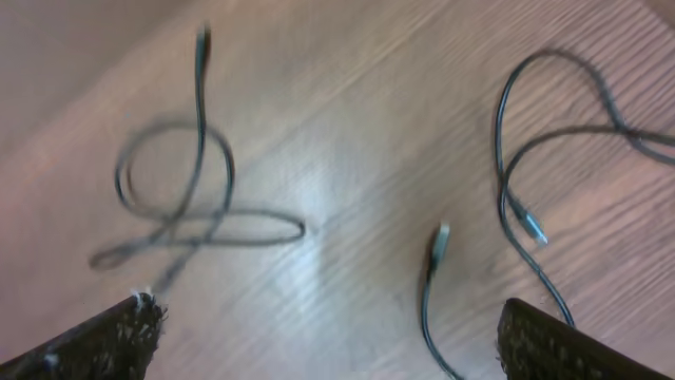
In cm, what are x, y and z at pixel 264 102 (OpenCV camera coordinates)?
(-6.7, -8.0, 32.4)

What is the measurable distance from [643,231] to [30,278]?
56.1cm

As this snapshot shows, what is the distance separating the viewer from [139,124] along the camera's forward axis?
1.093 feet

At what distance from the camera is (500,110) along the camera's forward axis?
303 millimetres

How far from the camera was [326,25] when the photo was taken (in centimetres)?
32.4

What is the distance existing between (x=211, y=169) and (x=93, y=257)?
0.470 feet

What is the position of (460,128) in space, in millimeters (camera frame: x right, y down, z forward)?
(112, -53, 305)

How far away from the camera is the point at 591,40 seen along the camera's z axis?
11.86 inches

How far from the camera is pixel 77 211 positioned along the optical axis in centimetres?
33.2

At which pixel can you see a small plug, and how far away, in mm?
(435,248), 298 mm

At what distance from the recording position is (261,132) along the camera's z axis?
0.322 metres

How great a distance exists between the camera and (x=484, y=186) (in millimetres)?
300

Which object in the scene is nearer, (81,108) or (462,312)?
(462,312)

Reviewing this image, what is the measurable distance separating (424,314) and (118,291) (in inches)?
11.17

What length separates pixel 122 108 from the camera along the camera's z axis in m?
0.336

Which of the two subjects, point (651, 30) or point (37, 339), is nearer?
point (651, 30)

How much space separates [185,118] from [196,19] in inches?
3.96
